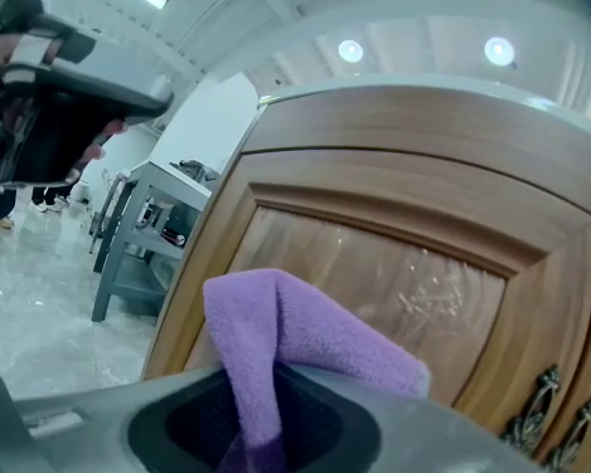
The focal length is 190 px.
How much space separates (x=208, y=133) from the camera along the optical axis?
2.881 m

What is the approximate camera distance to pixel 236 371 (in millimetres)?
65

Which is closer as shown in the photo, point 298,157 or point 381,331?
point 381,331

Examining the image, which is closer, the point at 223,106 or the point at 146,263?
the point at 146,263

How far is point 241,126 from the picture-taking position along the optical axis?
356.0cm

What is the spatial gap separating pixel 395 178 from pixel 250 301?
0.339 feet

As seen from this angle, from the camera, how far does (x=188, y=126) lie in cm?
240.5

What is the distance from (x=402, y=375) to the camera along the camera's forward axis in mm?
70

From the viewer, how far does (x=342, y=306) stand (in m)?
0.101

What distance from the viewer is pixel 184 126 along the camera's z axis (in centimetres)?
233.8

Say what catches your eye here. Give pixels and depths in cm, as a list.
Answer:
- cloth (284, 327): 8.5 cm

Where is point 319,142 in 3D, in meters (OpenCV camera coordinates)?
(0.019, -0.072, 0.143)

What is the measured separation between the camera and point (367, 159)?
0.119 metres

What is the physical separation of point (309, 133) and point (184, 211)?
2.292m

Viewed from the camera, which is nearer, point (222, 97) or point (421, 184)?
point (421, 184)

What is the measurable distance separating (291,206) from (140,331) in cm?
103.8

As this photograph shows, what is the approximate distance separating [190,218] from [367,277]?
93.00 inches

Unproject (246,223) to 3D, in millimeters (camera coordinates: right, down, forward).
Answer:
(-41, -12, 159)
